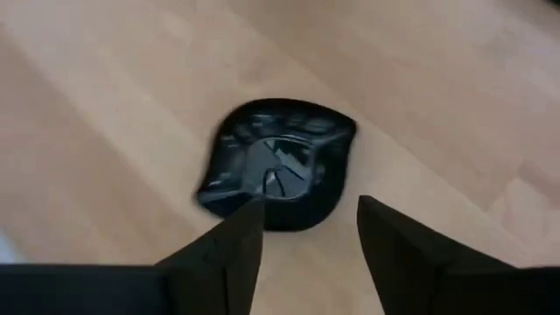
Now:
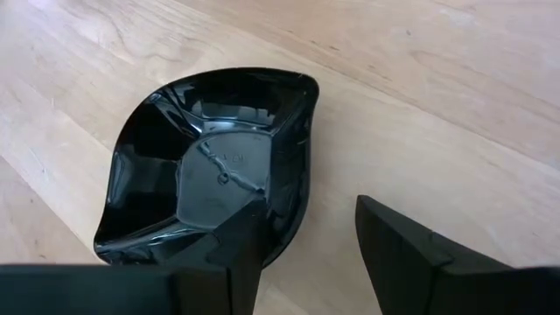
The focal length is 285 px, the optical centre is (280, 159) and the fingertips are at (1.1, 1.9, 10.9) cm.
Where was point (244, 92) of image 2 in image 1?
[307, 118]
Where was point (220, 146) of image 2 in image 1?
[280, 145]
